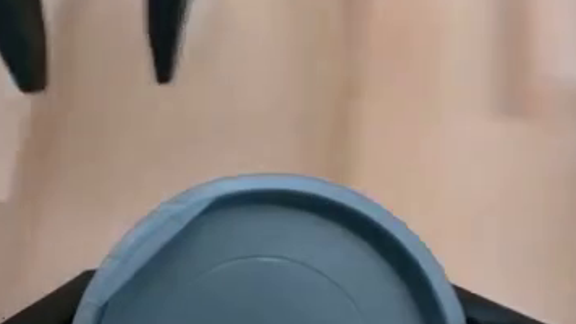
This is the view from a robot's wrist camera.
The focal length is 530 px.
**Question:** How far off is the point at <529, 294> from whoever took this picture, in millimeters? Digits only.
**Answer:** 228

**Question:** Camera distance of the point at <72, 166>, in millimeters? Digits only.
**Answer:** 197

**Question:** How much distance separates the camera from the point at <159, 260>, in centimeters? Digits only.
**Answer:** 8.2

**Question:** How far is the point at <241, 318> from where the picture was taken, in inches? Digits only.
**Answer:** 3.3

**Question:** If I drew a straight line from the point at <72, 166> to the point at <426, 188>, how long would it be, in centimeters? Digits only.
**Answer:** 14.7

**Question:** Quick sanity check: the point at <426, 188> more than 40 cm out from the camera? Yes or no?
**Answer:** No.

